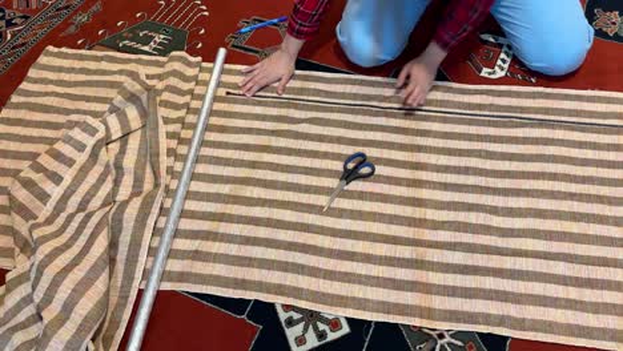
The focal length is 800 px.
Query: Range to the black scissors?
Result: About 1.81 meters
